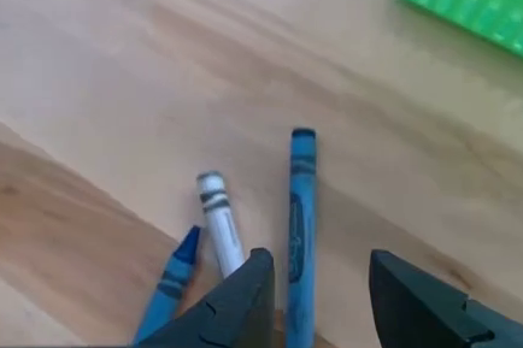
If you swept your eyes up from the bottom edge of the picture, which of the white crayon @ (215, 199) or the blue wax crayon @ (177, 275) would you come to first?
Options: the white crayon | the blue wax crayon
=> the blue wax crayon
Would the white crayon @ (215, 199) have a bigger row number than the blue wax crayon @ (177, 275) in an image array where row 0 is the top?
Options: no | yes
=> no
